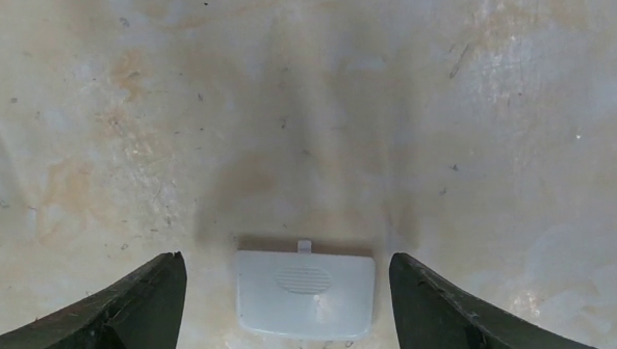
The surface at (324, 164) has a depth from the camera of 14.5 centimetres.
The surface at (569, 213) has a depth from the camera of 14.4 centimetres.
The surface at (129, 47) has a depth from the camera of 13.7 centimetres.
The surface at (564, 52) has a depth from the camera of 12.8 centimetres.
The surface at (30, 202) has a depth from the camera of 15.9 centimetres.
The surface at (504, 5) has a depth from the camera of 12.5 centimetres.
From the viewpoint of this photo, the surface at (413, 155) is 14.1 centimetres away.
